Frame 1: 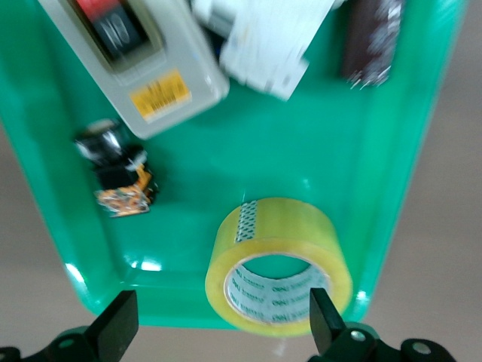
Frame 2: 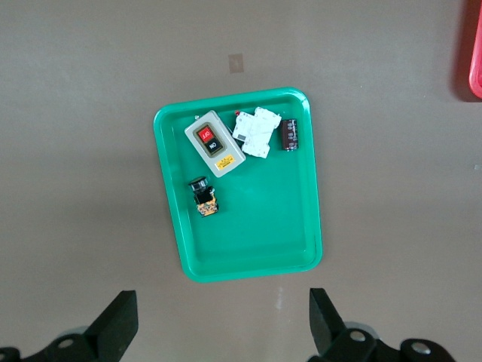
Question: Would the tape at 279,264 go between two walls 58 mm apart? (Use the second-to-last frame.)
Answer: No

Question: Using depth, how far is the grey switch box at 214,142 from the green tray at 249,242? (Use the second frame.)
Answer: About 206 mm

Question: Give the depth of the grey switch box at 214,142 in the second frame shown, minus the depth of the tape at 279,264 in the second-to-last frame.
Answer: 208 mm

